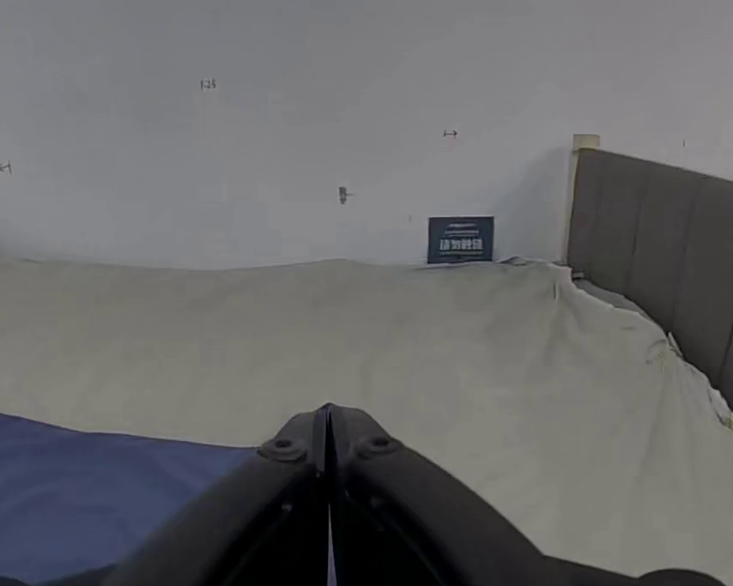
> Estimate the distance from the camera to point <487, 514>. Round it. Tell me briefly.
About 7 centimeters.
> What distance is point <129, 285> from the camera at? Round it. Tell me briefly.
104 centimeters, roughly.
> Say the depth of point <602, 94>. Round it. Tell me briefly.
116 centimeters, roughly.
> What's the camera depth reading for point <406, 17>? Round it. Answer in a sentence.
Point <406, 17> sits about 106 centimeters away.
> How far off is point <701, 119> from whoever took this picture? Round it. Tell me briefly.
Somewhere near 120 centimeters.
